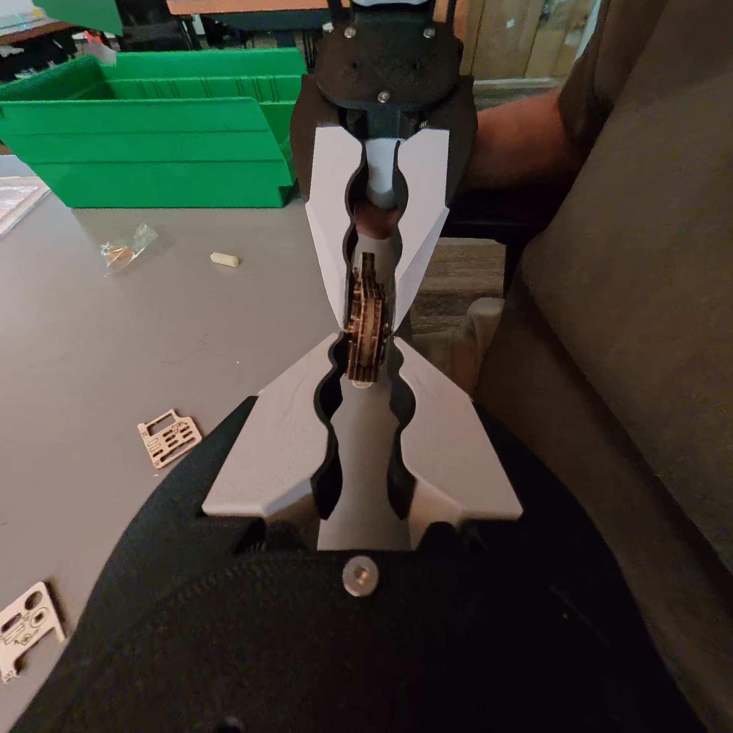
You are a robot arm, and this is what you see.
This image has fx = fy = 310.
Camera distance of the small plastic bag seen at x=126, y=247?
around 0.310m
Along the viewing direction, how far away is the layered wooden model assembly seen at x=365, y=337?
around 0.140m
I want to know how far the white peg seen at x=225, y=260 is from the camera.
around 0.290m
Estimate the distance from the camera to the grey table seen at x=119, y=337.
around 0.245m
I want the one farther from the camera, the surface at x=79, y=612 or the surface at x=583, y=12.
the surface at x=583, y=12
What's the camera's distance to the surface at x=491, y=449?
around 0.078m
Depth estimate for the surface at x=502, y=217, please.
around 0.290m
